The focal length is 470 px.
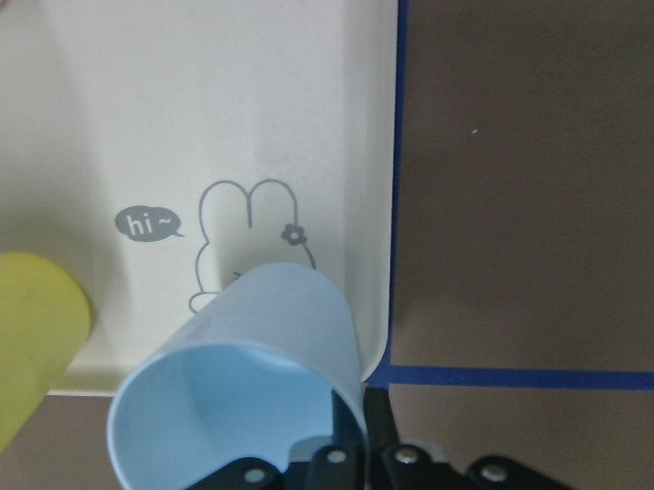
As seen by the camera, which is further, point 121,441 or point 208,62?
point 208,62

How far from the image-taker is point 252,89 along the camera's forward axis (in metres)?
0.185

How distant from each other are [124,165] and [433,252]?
13.5 centimetres

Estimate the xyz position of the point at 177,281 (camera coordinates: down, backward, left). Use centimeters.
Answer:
(1.5, -21.2, 6.8)

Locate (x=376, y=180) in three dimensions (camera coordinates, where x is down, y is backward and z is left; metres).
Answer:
(-0.027, -0.192, -0.019)

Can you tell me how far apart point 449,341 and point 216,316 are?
116mm

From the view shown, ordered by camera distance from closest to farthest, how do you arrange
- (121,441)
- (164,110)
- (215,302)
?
(121,441) → (215,302) → (164,110)

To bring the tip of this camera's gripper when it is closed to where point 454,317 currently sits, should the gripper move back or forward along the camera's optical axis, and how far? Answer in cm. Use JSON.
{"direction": "forward", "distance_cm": 5.4}

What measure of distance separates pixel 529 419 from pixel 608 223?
10.0 cm

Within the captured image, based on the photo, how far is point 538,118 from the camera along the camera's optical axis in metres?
0.186

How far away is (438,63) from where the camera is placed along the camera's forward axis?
0.181 m

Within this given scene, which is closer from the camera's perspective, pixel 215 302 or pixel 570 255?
pixel 215 302

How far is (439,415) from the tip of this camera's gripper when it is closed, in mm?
85

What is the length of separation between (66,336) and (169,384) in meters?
0.061

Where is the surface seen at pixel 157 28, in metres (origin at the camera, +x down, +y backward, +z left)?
(-0.083, -0.179, 0.065)

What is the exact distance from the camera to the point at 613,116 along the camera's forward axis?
18.5 cm

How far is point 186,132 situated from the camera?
19.1 cm

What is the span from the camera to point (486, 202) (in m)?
0.197

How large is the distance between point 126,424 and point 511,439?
181 millimetres

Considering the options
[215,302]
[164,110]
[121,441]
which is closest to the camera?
[121,441]

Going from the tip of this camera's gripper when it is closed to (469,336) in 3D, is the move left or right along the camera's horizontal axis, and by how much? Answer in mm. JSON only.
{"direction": "right", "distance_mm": 52}

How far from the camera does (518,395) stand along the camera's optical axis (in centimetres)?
22.5

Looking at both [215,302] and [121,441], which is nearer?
[121,441]

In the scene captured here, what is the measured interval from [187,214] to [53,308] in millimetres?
63

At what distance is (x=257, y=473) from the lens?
104 mm

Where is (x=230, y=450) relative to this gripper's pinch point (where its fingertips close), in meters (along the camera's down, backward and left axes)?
(0.015, -0.008, 0.048)

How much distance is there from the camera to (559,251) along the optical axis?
20.2 cm
